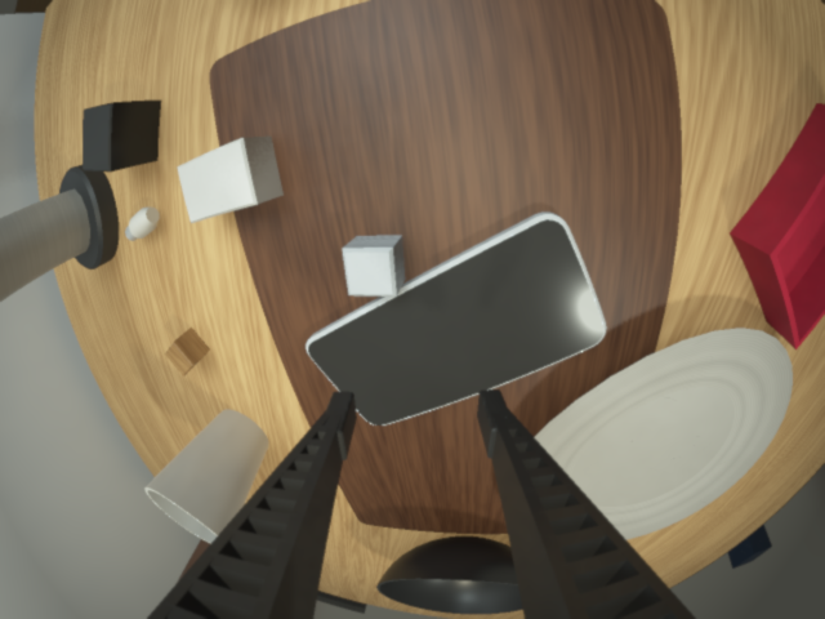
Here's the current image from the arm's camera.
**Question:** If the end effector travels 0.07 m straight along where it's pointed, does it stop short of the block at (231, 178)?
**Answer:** nope

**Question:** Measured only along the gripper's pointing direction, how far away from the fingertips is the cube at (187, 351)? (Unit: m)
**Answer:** 0.073 m

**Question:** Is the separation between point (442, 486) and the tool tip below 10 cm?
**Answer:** nope

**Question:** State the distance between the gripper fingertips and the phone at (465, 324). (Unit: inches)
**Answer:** 2.1 in

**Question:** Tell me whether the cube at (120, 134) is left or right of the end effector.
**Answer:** left

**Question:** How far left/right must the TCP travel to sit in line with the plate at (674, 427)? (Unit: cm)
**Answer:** right by 18.5 cm

